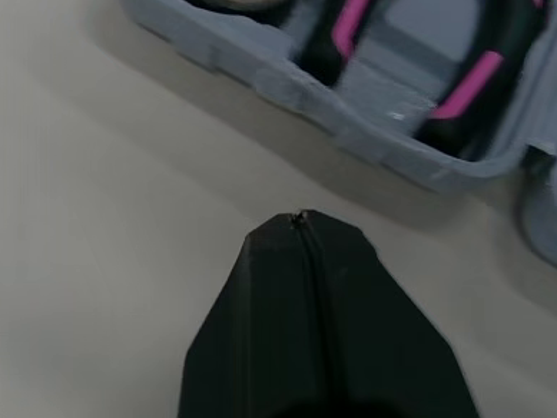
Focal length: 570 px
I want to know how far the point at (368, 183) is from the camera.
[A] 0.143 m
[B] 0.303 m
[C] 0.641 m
[A] 0.143 m
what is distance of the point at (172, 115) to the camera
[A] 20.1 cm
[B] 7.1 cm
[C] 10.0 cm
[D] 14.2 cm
[D] 14.2 cm
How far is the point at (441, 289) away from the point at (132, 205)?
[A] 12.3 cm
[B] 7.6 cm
[B] 7.6 cm
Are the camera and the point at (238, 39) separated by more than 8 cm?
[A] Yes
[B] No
[A] Yes
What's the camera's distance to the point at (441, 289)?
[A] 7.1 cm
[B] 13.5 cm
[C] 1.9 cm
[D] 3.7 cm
[B] 13.5 cm
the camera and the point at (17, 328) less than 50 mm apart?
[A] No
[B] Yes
[A] No
